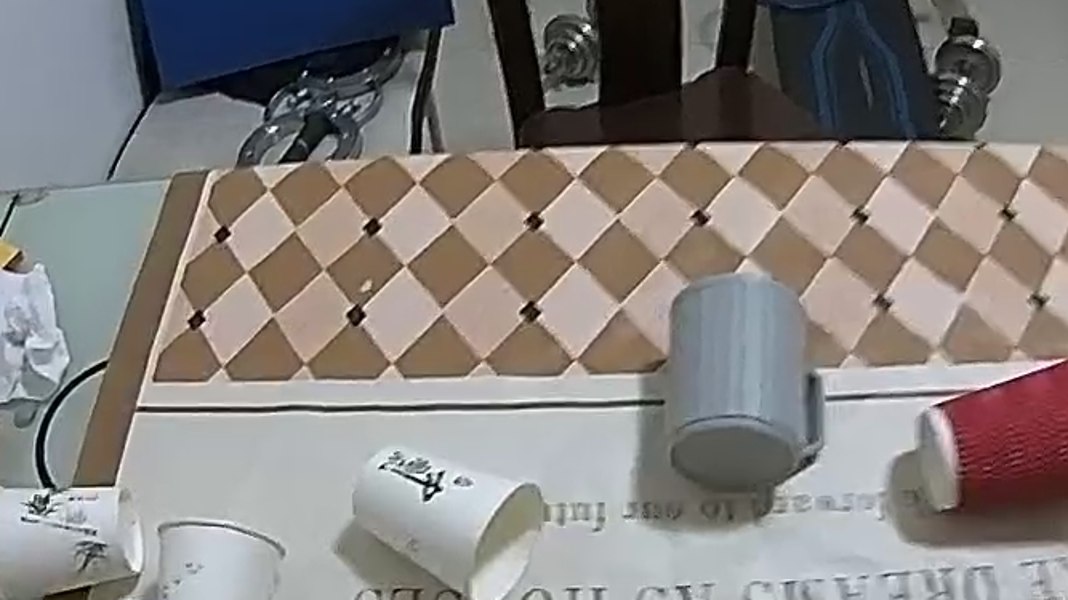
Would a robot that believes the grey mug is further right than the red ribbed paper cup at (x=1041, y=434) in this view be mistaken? yes
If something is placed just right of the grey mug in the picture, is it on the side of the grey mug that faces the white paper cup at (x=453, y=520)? no
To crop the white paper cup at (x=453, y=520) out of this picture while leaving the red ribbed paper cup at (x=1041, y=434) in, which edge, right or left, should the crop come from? left
